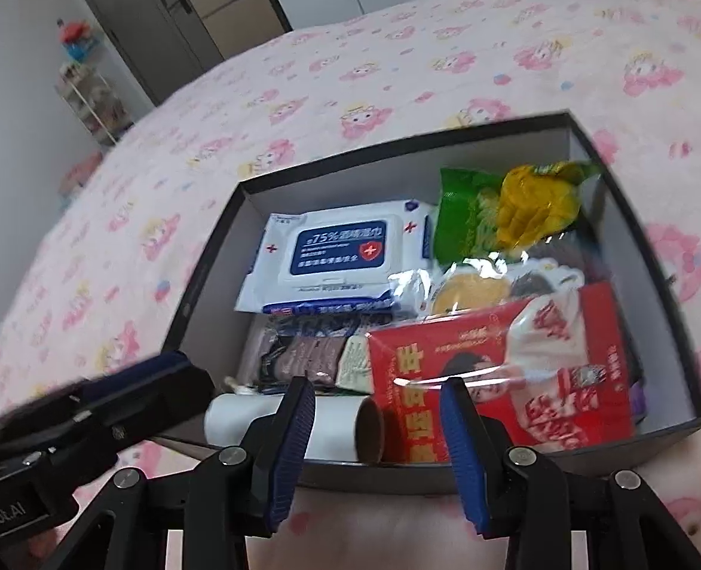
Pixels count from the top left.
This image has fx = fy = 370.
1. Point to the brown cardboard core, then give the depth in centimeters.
(x=340, y=422), 16.7 cm
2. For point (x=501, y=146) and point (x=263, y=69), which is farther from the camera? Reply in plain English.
Checking point (x=501, y=146) against point (x=263, y=69), the farther from the camera turns out to be point (x=263, y=69).
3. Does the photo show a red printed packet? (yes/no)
Yes.
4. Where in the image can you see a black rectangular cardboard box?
(x=673, y=295)
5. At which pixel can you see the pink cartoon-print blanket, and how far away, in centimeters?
(x=499, y=37), 51.1 cm
